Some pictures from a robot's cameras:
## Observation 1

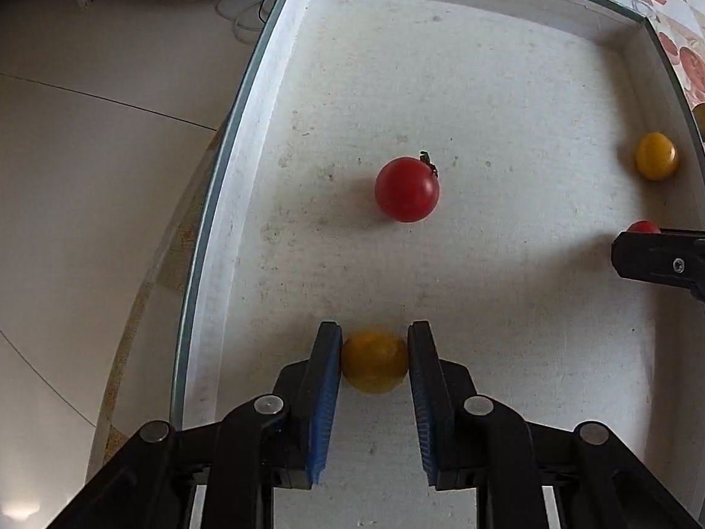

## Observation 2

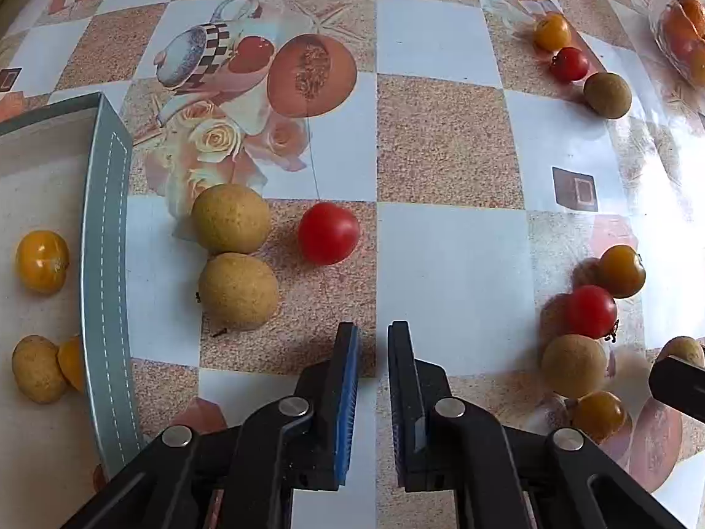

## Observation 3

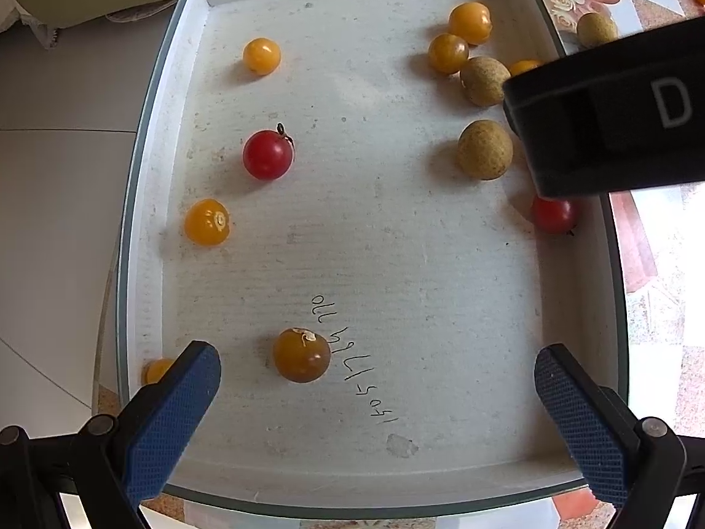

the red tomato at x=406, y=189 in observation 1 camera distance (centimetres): 13
